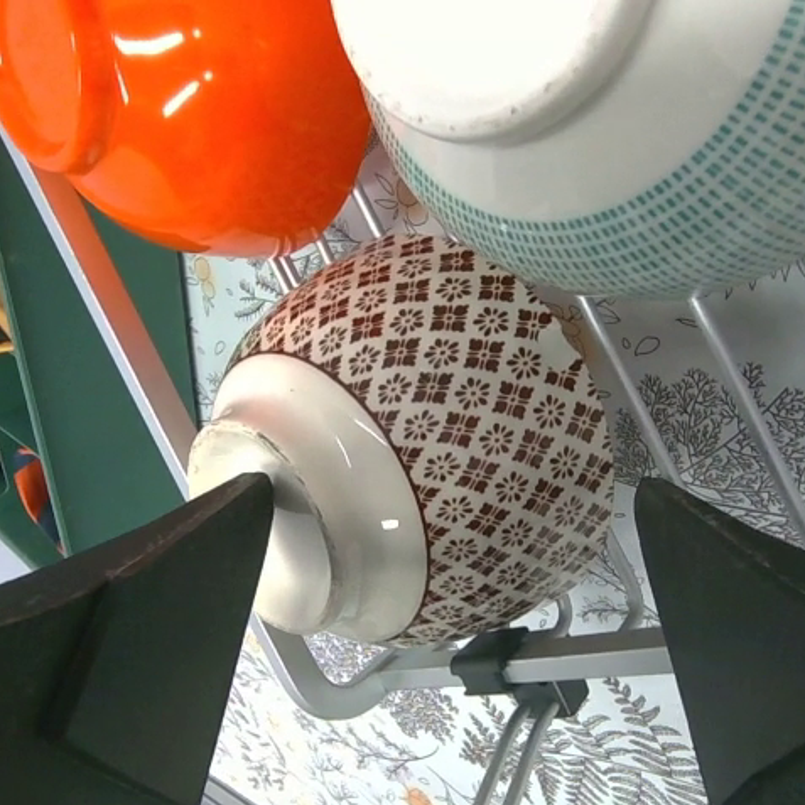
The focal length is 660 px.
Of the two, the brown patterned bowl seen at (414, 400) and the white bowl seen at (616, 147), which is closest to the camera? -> the white bowl
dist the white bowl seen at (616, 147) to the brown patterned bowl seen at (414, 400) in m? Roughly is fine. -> approx. 0.06 metres
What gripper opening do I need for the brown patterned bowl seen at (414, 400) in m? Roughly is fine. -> approx. 0.08 metres
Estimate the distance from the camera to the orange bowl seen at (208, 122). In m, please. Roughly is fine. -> approx. 0.15 metres
